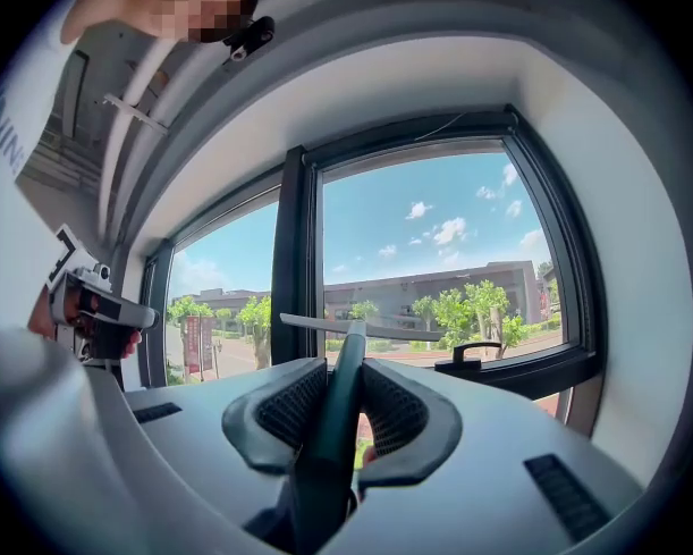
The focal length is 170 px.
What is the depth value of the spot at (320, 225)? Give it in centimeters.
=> Somewhere near 60cm.
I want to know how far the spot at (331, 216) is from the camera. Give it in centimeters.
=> Close to 62cm.
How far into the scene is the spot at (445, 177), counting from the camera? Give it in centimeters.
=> About 50cm.
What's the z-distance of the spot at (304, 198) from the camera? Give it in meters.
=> Estimated at 0.58m.
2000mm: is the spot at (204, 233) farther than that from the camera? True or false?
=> False
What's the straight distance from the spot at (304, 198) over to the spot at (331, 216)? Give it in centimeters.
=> About 12cm apart.
